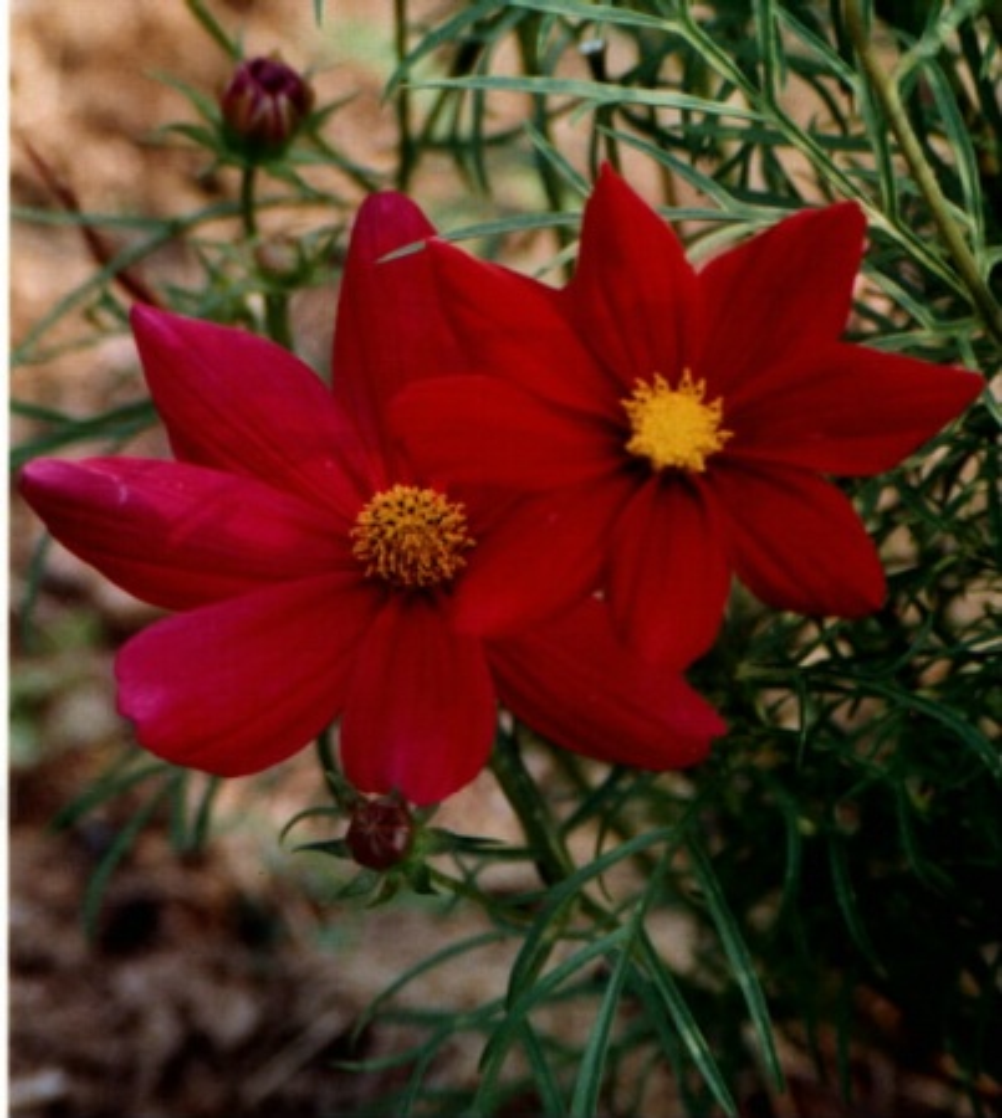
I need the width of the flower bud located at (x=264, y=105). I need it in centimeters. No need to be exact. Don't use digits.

One centimetre

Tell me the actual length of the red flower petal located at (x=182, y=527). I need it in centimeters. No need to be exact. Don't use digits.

Three centimetres

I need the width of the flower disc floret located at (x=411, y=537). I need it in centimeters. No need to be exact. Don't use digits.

One centimetre

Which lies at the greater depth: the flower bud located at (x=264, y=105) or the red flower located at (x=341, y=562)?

The flower bud

